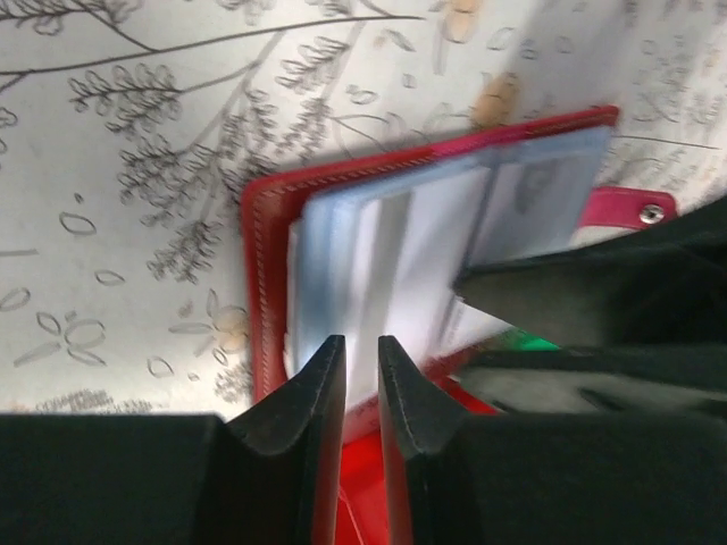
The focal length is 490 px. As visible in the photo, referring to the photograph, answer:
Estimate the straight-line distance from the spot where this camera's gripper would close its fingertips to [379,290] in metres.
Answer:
0.017

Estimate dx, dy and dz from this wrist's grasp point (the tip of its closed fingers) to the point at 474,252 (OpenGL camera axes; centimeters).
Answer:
(4.0, 2.8, -2.9)

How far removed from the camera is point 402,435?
7.1cm

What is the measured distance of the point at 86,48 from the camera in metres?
0.084

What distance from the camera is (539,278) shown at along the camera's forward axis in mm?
172

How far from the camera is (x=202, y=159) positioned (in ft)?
0.354

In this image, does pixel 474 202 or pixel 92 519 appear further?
pixel 474 202

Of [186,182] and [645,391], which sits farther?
[645,391]

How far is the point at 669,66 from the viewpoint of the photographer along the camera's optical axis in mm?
203

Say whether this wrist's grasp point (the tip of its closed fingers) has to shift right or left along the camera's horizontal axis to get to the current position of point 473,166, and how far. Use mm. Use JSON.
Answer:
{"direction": "right", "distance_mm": 34}

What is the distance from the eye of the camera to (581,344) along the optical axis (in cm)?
18.9

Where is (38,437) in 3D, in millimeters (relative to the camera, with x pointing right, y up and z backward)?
(-22, -11, -33)

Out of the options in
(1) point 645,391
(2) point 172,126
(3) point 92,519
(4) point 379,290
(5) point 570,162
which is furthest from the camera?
(5) point 570,162

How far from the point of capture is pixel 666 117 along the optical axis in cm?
22.9

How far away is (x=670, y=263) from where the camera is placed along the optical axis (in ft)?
0.527

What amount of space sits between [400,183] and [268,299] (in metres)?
0.050

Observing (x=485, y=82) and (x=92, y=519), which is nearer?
(x=92, y=519)

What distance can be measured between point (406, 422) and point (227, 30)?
8.1 centimetres

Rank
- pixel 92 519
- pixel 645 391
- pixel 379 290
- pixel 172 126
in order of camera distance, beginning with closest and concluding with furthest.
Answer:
pixel 92 519
pixel 172 126
pixel 645 391
pixel 379 290

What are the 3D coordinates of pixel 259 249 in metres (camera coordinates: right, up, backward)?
(-0.027, 0.006, -0.129)

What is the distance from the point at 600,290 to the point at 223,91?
140mm

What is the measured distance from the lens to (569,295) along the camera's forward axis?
0.574 ft

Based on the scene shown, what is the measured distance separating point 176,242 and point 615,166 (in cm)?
20.0

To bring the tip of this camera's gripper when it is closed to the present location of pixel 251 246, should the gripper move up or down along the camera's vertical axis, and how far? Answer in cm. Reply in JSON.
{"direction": "up", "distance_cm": 2.7}

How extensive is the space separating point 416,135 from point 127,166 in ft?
0.255

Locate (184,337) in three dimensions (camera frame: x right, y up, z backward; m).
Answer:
(-0.049, -0.018, -0.133)

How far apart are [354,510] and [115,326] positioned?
0.114 meters
